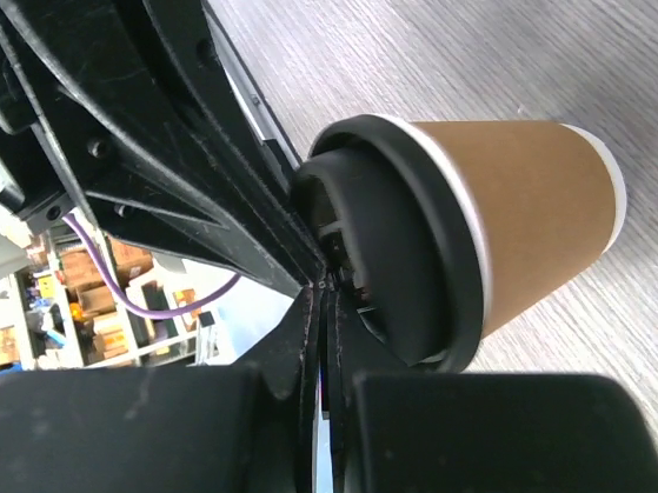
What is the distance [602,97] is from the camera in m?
0.165

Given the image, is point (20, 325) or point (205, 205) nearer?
point (205, 205)

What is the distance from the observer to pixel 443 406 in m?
0.033

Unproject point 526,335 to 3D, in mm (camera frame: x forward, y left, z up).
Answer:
(226, -98, -44)

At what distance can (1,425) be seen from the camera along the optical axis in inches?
1.27

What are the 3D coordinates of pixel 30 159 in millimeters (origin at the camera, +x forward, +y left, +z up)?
(151, 98, 29)

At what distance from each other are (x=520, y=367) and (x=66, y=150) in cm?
22.2

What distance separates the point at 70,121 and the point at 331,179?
75mm

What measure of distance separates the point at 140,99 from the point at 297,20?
0.843 feet

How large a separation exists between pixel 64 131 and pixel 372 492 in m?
0.134

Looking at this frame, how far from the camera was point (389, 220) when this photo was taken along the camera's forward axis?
0.117 m

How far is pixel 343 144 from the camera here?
0.145 metres

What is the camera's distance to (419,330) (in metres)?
0.120

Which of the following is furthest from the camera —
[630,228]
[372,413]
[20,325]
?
[20,325]

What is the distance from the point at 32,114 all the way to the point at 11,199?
0.043 meters

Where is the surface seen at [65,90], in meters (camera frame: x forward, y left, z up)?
(0.121, 0.070, 0.041)

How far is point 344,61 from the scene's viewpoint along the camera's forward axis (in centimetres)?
30.2

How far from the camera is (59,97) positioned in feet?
0.401

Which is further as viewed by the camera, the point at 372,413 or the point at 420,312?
the point at 420,312

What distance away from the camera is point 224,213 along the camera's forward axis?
0.462 feet

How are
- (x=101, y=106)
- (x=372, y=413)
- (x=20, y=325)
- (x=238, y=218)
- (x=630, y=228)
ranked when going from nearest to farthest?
(x=372, y=413), (x=101, y=106), (x=238, y=218), (x=630, y=228), (x=20, y=325)

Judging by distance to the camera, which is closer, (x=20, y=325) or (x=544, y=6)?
(x=544, y=6)

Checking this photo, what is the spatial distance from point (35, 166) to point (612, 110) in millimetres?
202
